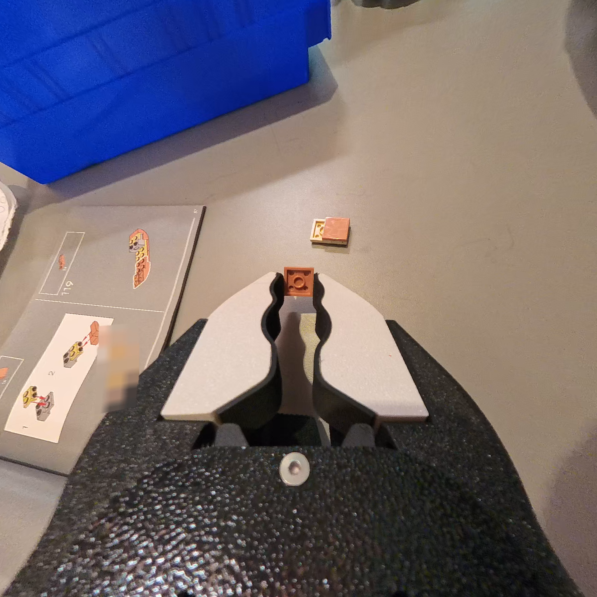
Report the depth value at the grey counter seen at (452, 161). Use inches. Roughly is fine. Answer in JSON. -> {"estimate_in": 7}
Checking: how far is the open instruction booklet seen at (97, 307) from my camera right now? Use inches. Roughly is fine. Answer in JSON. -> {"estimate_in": 7}
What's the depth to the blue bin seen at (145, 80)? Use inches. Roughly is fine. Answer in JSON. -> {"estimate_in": 7}
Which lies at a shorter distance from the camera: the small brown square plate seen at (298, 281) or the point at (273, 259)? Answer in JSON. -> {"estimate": "small brown square plate seen at (298, 281)"}
